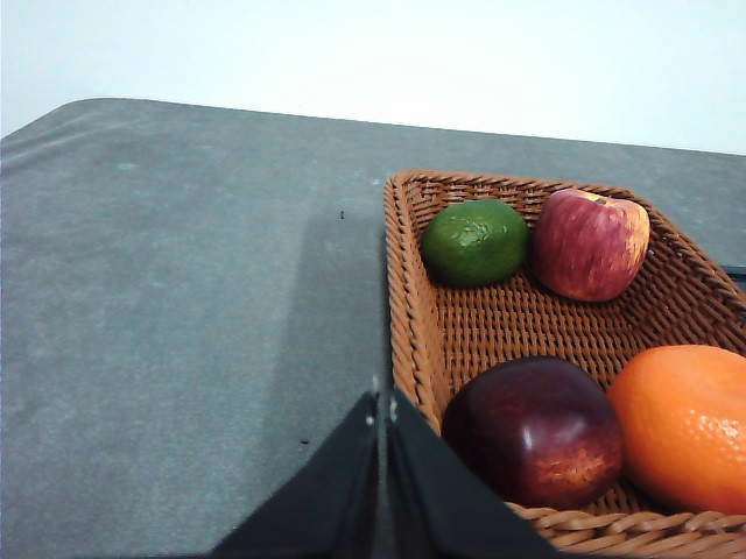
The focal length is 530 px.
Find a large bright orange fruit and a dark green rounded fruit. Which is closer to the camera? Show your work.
Large bright orange fruit: pixel (682, 425), depth ≈ 20.6 cm
Dark green rounded fruit: pixel (474, 241), depth ≈ 33.4 cm
Depths: 20.6 < 33.4
Answer: large bright orange fruit
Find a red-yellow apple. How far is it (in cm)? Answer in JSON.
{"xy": [591, 243], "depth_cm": 32.7}
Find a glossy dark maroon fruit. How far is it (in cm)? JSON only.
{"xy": [535, 430], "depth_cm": 19.1}
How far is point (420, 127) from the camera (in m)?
0.72
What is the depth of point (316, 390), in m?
0.29
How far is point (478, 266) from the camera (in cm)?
34.0
